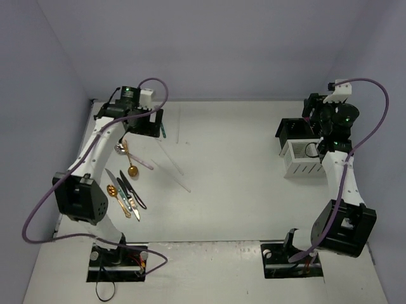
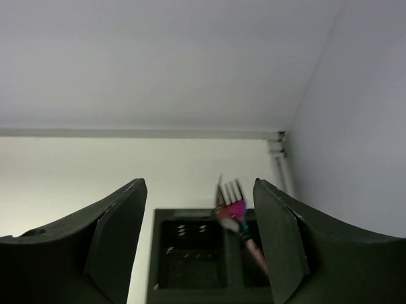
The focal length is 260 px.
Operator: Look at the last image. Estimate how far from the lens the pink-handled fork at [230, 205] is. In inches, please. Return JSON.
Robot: {"result_in": 11.9}
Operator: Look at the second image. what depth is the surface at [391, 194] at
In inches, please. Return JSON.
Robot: {"result_in": 11.8}
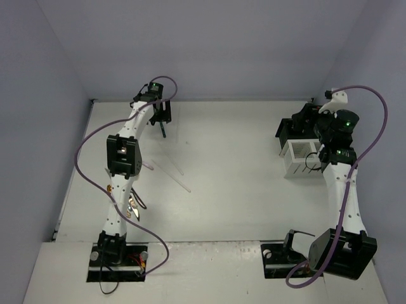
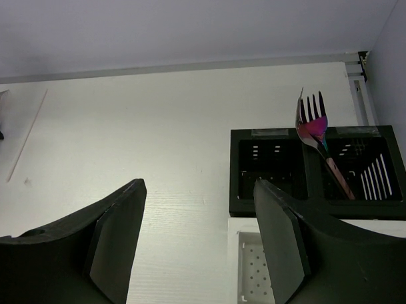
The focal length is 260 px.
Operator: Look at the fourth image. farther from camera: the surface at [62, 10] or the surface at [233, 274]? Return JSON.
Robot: {"result": "surface at [62, 10]"}
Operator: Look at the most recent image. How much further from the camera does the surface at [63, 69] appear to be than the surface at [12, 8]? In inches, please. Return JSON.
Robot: {"result_in": 5.5}
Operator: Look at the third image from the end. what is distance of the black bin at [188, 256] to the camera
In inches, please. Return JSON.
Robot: {"result_in": 15.4}
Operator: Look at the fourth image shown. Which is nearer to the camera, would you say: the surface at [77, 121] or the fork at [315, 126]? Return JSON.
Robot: {"result": "fork at [315, 126]"}
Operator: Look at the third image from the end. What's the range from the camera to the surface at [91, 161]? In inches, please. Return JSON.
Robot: {"result_in": 20.5}
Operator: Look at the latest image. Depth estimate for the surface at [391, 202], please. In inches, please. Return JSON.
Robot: {"result_in": 10.5}
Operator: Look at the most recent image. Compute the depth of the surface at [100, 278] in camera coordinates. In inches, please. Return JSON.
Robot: {"result_in": 3.4}
